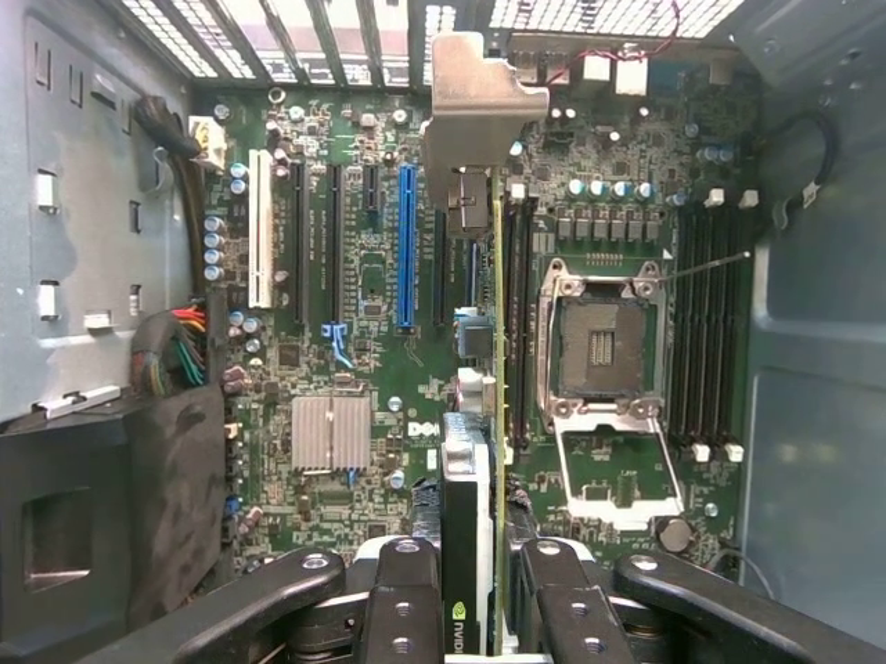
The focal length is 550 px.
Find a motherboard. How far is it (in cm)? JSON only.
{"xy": [352, 338], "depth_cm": 31.6}
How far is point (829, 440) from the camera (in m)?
0.26
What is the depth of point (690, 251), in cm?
32.0
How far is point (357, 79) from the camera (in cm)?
29.6
